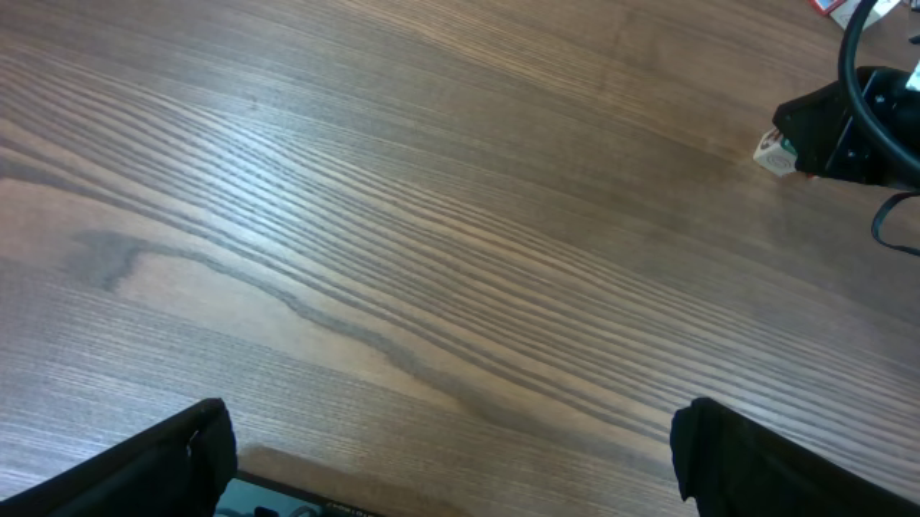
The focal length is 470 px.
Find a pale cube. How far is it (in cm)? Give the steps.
Position in the image: (776, 150)
Edges: (761, 140), (792, 172)
Span in the image = √((792 - 761)² + (172 - 140)²) = 45 px
Real span ≈ 3.7 cm
Distance = focal length × real span / span in the image = 470 × 3.7 / 45 = 38.6 cm
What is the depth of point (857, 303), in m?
0.389
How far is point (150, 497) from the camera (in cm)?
7.3
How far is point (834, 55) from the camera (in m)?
0.427
